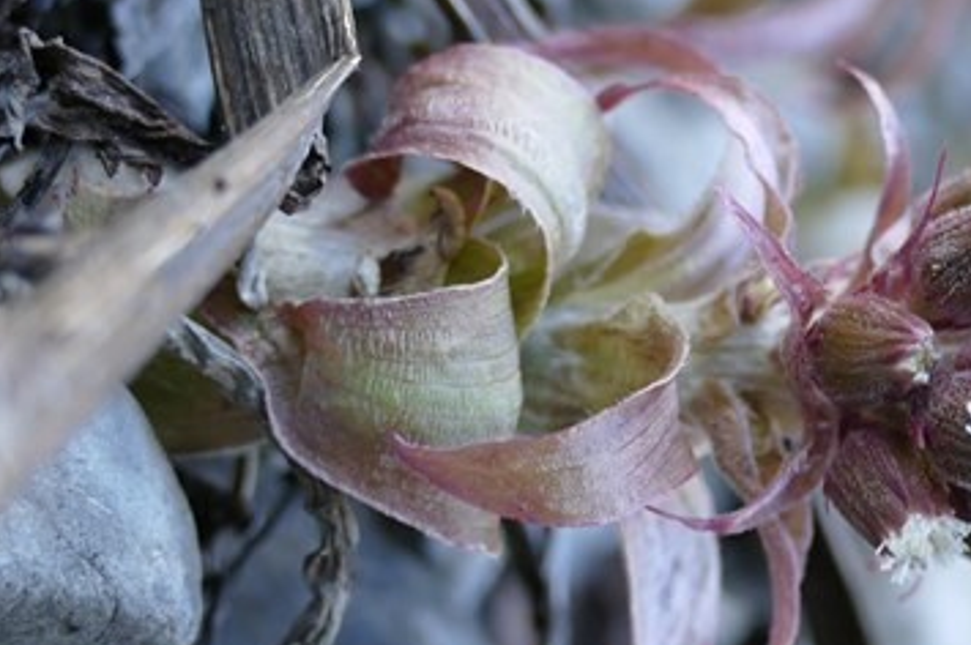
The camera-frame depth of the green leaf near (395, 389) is 0.149 metres.
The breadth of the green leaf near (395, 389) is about 0.014 metres.
